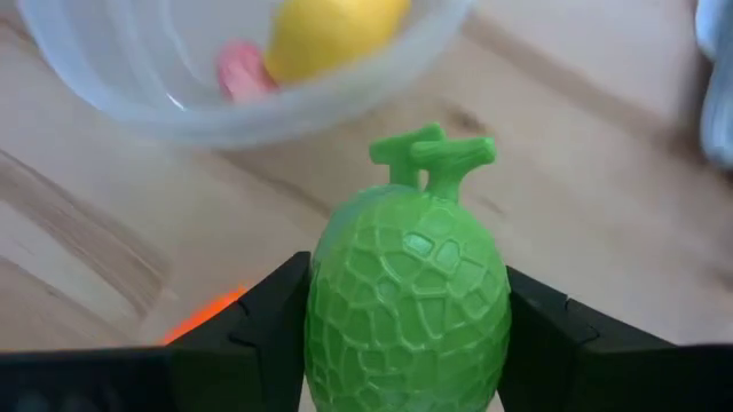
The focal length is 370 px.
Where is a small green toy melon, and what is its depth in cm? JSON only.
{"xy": [408, 319], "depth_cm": 7.0}
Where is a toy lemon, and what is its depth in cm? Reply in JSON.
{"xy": [329, 32], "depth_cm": 13.6}
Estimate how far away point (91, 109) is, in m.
0.185
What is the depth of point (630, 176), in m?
0.176
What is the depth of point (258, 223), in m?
0.181
